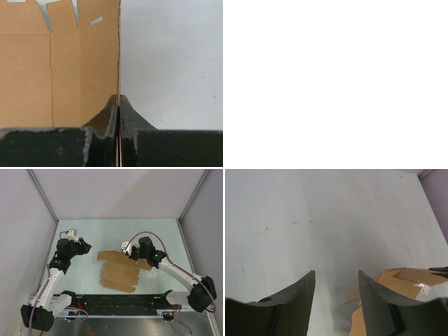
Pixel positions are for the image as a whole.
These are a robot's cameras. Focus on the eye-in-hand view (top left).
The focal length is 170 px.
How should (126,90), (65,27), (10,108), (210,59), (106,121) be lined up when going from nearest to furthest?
(106,121)
(10,108)
(65,27)
(126,90)
(210,59)

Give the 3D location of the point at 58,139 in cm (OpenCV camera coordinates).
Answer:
(-1.0, 1.1, 3.4)

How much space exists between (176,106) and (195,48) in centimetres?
14.8

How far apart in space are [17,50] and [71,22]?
100mm

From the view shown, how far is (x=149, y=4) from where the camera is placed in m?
0.37

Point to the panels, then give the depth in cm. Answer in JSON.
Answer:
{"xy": [22, 73], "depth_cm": 27.4}

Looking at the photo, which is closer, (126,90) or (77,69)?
(77,69)

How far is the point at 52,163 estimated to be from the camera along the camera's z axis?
0.03m

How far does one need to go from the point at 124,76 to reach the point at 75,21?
0.14 m

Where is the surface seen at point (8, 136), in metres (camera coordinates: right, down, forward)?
(-0.021, 0.011, 0.035)

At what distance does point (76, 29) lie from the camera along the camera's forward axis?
0.30 meters

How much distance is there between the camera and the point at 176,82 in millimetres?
373

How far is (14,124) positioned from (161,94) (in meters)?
0.27

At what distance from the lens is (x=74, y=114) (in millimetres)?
282

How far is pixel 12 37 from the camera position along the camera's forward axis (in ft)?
0.90

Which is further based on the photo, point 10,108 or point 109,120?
point 10,108

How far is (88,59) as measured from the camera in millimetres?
298

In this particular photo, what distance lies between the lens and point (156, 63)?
363mm
